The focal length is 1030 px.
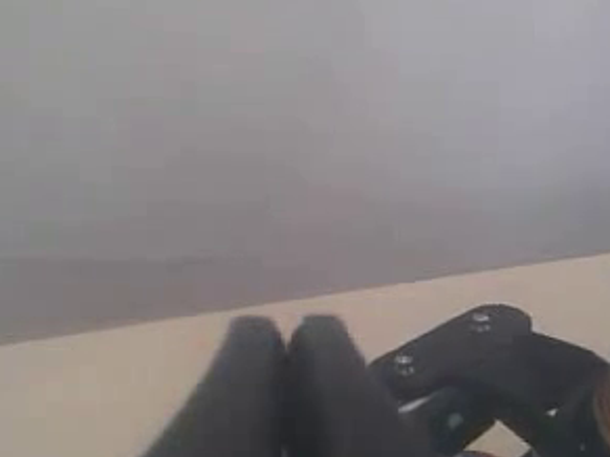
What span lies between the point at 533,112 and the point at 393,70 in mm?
154

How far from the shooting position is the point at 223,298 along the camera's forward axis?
35.15 inches

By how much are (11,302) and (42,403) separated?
0.558ft

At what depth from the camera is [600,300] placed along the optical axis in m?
0.877

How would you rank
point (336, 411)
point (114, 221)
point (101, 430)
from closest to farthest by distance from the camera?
point (336, 411) → point (101, 430) → point (114, 221)

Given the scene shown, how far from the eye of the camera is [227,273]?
882 millimetres

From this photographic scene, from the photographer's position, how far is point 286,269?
2.963ft

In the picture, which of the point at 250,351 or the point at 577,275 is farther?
the point at 577,275

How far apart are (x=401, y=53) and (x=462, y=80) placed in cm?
6.7

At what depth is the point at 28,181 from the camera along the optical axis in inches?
30.47

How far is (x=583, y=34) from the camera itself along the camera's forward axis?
0.901 m

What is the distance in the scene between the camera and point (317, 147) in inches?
33.66

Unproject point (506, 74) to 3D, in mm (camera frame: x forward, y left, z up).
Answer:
(892, -175, 134)

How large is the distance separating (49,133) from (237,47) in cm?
15.6

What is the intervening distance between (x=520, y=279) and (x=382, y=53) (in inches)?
9.21

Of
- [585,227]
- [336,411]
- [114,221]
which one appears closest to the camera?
[336,411]

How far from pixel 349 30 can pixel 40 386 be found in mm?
358

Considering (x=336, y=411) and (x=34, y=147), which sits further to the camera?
(x=34, y=147)

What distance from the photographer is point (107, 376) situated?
2.310 ft

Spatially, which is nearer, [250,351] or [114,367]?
[250,351]

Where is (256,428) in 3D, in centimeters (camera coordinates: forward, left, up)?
(9.1, 0.4, -1.7)

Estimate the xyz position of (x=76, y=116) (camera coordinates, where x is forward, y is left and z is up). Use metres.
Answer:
(0.764, 0.171, 0.084)

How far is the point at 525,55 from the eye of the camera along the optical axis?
0.889 meters
